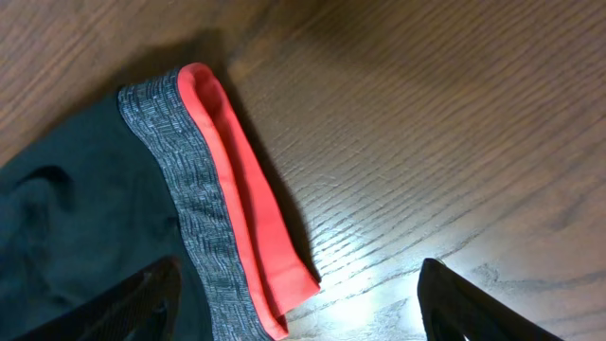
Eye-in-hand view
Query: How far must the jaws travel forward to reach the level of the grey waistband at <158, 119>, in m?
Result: About 0.105 m.
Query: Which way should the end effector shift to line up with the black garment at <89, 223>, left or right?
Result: Left.
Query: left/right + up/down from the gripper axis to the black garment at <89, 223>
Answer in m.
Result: Left: 0.157 m; down: 0.059 m.
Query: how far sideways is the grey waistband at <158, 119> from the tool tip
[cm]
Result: Left: 8.4 cm.
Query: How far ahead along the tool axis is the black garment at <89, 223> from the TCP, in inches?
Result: About 4.6 in.
